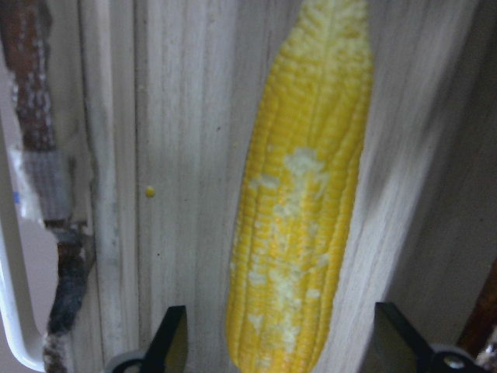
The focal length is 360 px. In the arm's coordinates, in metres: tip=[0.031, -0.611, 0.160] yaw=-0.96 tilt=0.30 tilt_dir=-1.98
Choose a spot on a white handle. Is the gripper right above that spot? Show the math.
White handle: pixel (23, 334)
Spot straight below the gripper: (278, 317)
Gap right in the picture ≈ -0.117 m
Gap up in the picture ≈ -0.011 m
Picture right, in the arm's axes = (cos(yaw), sin(yaw)) = (cos(-0.96), sin(-0.96)) = (0.574, -0.819)
Picture up, in the arm's axes = (-sin(yaw), cos(yaw)) = (0.819, 0.574)
Move = gap right × picture right + gap up × picture up = -0.117 × (0.574, -0.819) + (-0.011) × (0.819, 0.574) = (-0.076, 0.090) m
New position = tip + move = (0.031, -0.611) + (-0.076, 0.090) = (-0.045, -0.521) m
Distance to move = √((-0.076)² + 0.090²) = 0.118 m
Lined up (within 0.02 m)? 0.118 ≥ 0.02, so no
